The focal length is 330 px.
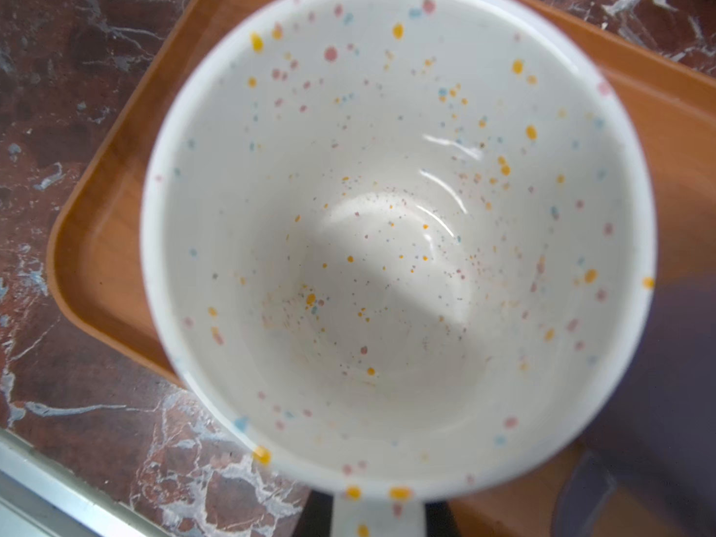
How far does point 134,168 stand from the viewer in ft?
0.541

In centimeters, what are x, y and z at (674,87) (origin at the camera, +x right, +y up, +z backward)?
(15.6, 8.3, -15.7)

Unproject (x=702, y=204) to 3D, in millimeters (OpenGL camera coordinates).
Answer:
(165, 29, -152)

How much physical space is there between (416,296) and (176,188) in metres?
0.096

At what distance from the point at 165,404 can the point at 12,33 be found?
0.662ft

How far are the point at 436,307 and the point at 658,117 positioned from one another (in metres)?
0.147

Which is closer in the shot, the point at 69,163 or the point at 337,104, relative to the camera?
the point at 337,104

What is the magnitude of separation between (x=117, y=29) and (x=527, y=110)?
0.710 ft

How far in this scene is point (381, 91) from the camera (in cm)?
8.6

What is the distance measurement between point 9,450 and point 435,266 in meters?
0.202

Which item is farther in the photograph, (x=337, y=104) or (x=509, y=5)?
(x=337, y=104)

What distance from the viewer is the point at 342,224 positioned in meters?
0.140

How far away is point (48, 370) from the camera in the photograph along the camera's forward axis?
155 millimetres

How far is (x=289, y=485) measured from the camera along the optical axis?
143 millimetres

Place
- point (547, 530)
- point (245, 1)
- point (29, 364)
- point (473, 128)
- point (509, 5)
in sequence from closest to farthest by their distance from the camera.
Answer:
point (509, 5)
point (473, 128)
point (547, 530)
point (29, 364)
point (245, 1)

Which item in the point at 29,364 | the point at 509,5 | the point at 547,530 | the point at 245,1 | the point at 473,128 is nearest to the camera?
the point at 509,5

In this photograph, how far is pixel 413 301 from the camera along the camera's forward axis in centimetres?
13.6

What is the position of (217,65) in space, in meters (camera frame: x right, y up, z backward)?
(-0.026, 0.036, -0.064)

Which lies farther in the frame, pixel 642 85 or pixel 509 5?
pixel 642 85

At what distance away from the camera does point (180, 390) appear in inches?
5.97

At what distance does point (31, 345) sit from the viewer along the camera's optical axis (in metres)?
0.158

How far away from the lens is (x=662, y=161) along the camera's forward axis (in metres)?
0.156

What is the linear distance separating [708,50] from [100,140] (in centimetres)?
31.7
